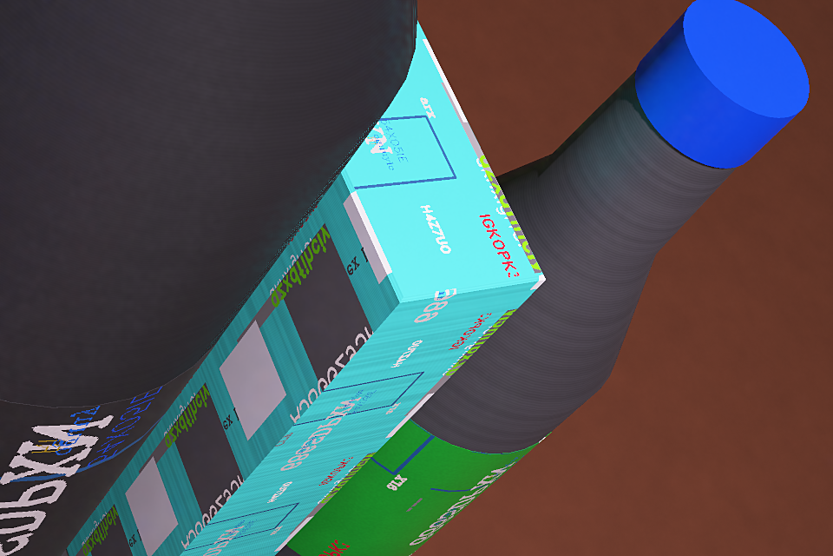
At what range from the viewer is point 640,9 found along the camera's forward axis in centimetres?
228.5

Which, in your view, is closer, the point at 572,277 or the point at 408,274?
the point at 408,274

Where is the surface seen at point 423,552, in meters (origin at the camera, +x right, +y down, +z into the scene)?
(0.007, 0.280, 1.609)

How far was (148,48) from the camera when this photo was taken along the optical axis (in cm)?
21.7

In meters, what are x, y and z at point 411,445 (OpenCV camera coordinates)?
(-0.001, 0.040, 0.379)

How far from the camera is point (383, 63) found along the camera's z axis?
244mm

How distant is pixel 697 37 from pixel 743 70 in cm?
1.1

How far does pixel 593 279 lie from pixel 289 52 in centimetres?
13.3

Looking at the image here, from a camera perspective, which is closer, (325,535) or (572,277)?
(572,277)

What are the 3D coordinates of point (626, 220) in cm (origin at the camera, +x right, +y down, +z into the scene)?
(4.4, -1.2, 32.8)

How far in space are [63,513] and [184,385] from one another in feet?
0.146

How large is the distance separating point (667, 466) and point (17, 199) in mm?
1647

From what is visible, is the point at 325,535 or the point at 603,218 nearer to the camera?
the point at 603,218

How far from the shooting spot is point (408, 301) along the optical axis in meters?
0.297

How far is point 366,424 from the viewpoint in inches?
13.86

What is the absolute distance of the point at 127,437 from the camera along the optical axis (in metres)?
0.313

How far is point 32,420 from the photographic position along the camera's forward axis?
28.7 centimetres

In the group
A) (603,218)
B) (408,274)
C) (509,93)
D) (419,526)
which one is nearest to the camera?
(408,274)

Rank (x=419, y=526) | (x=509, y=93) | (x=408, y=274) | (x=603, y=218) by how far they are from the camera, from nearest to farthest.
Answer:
(x=408, y=274) < (x=603, y=218) < (x=419, y=526) < (x=509, y=93)

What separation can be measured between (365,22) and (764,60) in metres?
0.109

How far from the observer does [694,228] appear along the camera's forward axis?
6.821 feet

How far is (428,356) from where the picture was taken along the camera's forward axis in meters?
0.329
